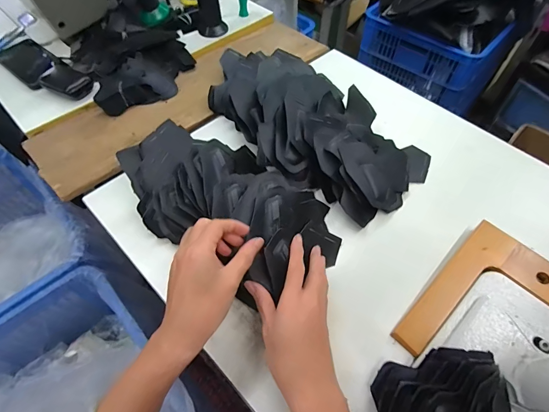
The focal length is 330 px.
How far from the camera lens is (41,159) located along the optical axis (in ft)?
1.65

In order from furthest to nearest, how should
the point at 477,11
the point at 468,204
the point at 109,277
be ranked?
1. the point at 477,11
2. the point at 109,277
3. the point at 468,204

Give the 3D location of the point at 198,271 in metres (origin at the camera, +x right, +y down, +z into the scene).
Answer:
(-0.066, 0.058, 0.290)

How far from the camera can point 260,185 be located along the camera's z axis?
37.1cm

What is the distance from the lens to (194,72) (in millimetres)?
639

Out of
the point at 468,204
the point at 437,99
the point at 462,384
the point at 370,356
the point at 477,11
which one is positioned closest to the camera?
the point at 462,384

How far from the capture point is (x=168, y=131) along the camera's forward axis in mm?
441

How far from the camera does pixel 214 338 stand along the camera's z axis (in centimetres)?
35.5

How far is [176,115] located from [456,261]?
0.47m

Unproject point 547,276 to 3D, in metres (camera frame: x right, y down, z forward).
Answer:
(0.310, 0.080, 0.360)

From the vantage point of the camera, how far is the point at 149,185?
1.380 ft

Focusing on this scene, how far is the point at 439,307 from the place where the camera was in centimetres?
36.2

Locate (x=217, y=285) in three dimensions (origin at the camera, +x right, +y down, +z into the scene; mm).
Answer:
(-50, 70, 289)

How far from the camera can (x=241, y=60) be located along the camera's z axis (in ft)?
1.84

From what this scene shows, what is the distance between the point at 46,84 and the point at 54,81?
0.56 inches

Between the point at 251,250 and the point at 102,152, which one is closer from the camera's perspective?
the point at 251,250

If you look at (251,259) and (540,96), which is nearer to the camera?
(251,259)

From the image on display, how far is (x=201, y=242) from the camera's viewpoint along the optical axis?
0.31 m

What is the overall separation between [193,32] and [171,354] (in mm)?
667

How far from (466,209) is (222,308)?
39.0 centimetres

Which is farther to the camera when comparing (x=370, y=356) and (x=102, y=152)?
(x=102, y=152)

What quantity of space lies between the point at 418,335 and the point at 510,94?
140.4cm

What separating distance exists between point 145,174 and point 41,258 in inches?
26.24
